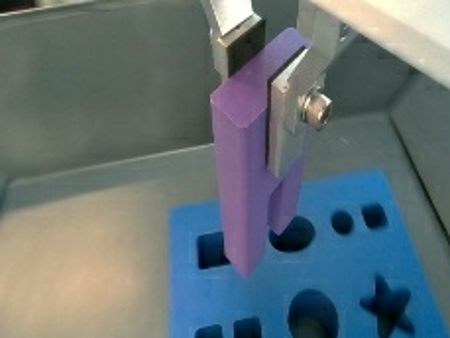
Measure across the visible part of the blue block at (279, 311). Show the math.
Physical size ≈ 22.8 cm
Opposite edges: (169, 311), (437, 311)
Apparent size = 437 − 169 = 268 px
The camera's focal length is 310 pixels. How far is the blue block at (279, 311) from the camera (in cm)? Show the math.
Depth = focal length × physical size / apparent size = 310 × 22.8 / 268 = 26.4 cm
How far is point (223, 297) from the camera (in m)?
0.271
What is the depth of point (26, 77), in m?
0.349
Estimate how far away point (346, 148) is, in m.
0.410
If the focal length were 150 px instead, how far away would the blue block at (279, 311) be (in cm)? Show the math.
Depth = focal length × physical size / apparent size = 150 × 22.8 / 268 = 12.8 cm
